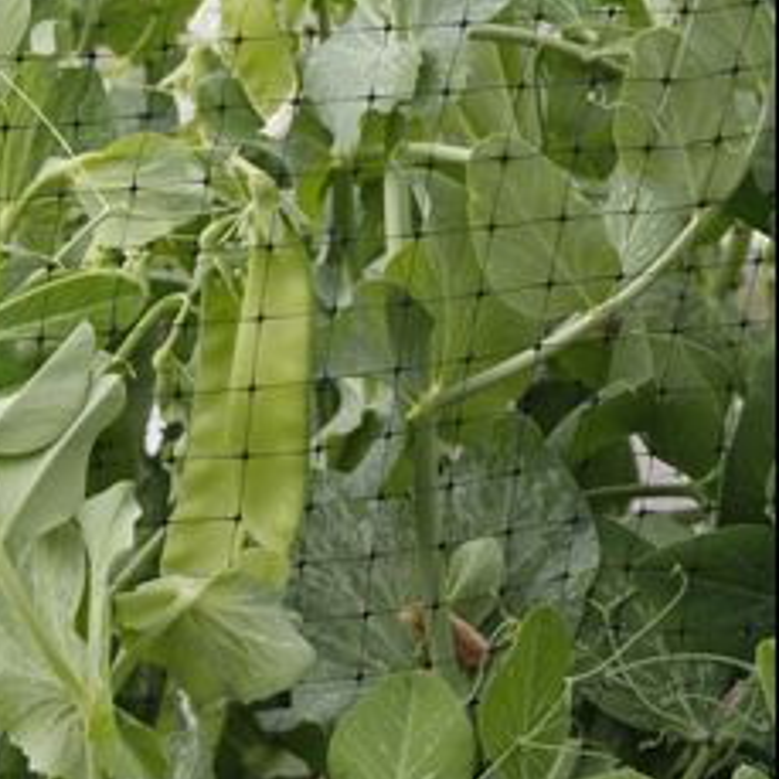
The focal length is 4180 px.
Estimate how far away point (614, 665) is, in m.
1.11
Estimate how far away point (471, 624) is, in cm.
111.0
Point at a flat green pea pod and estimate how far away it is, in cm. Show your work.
Location: (246, 416)
Edges: (226, 569), (277, 209)
Size in the image = sqrt((277 - 226)**2 + (569 - 209)**2) = 364 px
Real size ~ 9.0 cm
Distance from the camera = focal length * real size / size in the image = 4180 * 9.0 / 364 = 103.4 cm
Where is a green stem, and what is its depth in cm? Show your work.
Location: (566, 328)
Edges: (413, 420), (712, 219)
Size in the image = sqrt((712 - 413)**2 + (420 - 219)**2) = 360 px
Real size ~ 9.3 cm
Distance from the camera = focal length * real size / size in the image = 4180 * 9.3 / 360 = 108.0 cm
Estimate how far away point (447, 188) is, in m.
1.10
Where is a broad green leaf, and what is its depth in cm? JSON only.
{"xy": [25, 648], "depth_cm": 97.4}
